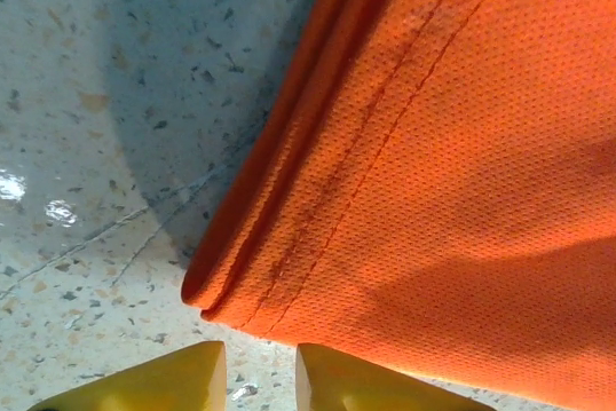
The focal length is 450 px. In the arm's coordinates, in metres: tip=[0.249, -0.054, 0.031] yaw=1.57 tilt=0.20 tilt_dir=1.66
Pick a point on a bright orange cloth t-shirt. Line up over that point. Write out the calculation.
Bright orange cloth t-shirt: pixel (460, 158)
Spot straight below the gripper: (250, 329)
Offset right in the picture ≈ 0.048 m
Offset up in the picture ≈ 0.037 m
Picture right, in the arm's axes = (cos(yaw), sin(yaw)) = (cos(1.57), sin(1.57)) = (0.001, 1.000)
Picture up, in the arm's axes = (-sin(yaw), cos(yaw)) = (-1.000, 0.001)
Move = offset right × picture right + offset up × picture up = 0.048 × (0.001, 1.000) + 0.037 × (-1.000, 0.001) = (-0.037, 0.048) m
Target = tip + move = (0.249, -0.054) + (-0.037, 0.048) = (0.212, -0.006) m
Distance to move = √((-0.037)² + 0.048²) = 0.061 m
Lined up before the move (within 0.02 m)? 0.061 ≥ 0.02, so no
